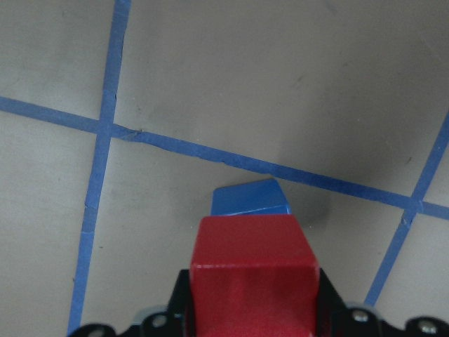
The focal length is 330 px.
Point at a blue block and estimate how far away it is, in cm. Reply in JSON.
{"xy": [250, 200], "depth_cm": 21.2}
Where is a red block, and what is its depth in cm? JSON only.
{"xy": [254, 269], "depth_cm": 12.5}
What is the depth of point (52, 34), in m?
0.21
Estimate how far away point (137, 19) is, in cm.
21.1
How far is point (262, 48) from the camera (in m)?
0.22
